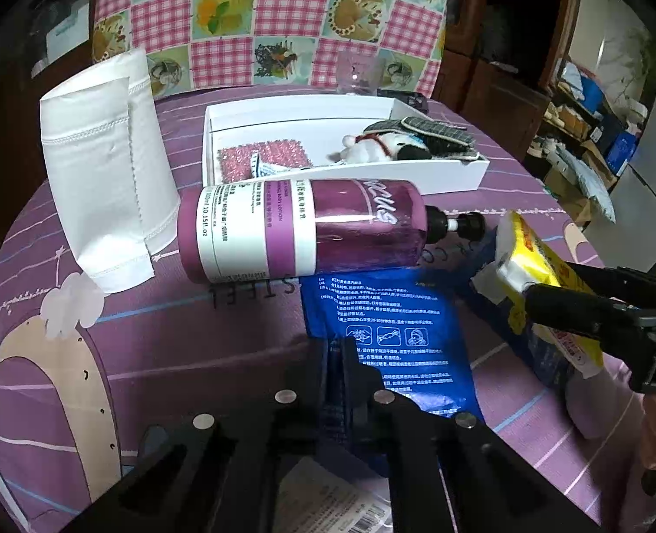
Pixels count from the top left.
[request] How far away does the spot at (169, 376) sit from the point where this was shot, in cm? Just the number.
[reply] 11.5
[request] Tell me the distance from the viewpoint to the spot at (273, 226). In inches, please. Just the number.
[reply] 4.7
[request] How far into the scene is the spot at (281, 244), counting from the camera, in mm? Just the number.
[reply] 122
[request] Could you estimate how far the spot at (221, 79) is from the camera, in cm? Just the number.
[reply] 40.9
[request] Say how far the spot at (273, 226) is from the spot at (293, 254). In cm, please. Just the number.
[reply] 1.6
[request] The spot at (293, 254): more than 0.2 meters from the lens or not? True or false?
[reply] false
